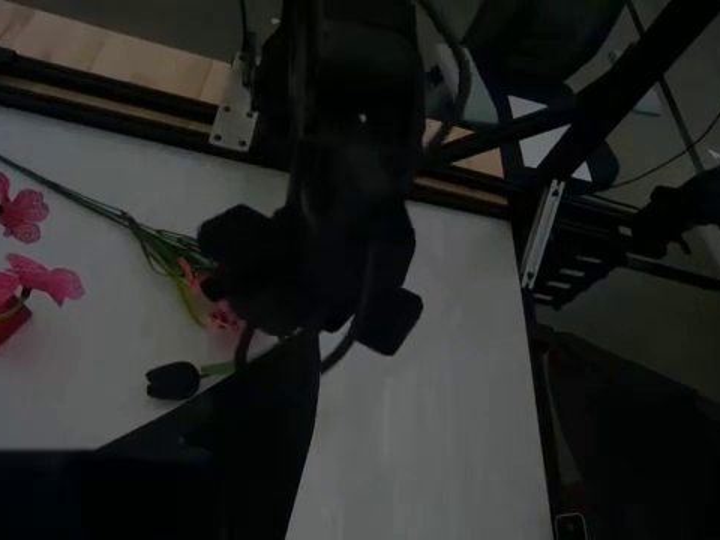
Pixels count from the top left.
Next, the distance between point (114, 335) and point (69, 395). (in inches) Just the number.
2.6
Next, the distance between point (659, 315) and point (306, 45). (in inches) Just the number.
77.2
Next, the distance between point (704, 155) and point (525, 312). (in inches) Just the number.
95.4
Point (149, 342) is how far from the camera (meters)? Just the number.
0.499
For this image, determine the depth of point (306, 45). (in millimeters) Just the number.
286
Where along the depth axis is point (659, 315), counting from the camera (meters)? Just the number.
1.804
